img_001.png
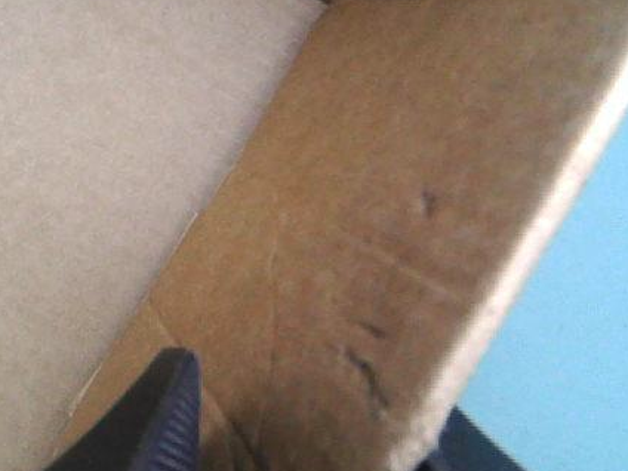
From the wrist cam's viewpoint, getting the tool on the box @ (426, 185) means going up.
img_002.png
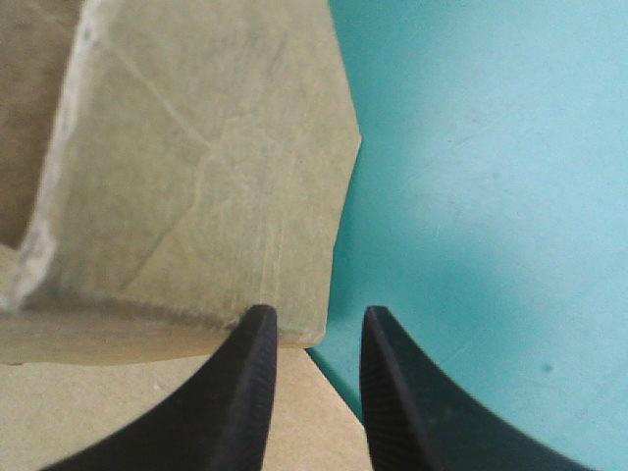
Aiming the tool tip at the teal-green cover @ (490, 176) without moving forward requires 8 cm to the right and 1 cm up.
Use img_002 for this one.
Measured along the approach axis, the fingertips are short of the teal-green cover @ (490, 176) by 12 cm.
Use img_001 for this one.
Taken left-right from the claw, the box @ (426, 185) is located 2 cm to the right.
